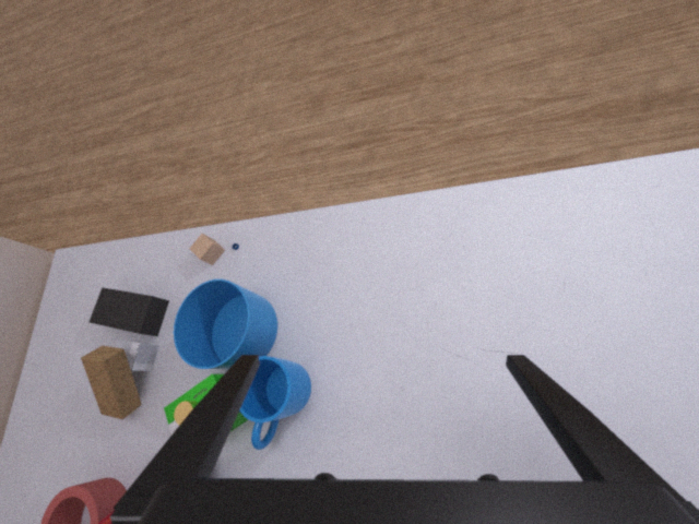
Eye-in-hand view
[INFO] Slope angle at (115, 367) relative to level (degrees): 90 deg
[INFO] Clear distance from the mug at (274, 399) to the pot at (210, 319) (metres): 0.016m
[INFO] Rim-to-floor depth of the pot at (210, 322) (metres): 0.071m
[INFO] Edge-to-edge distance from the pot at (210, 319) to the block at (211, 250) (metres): 0.071m
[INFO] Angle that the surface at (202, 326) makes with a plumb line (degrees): 2 deg
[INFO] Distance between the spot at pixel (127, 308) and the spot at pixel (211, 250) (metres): 0.160m
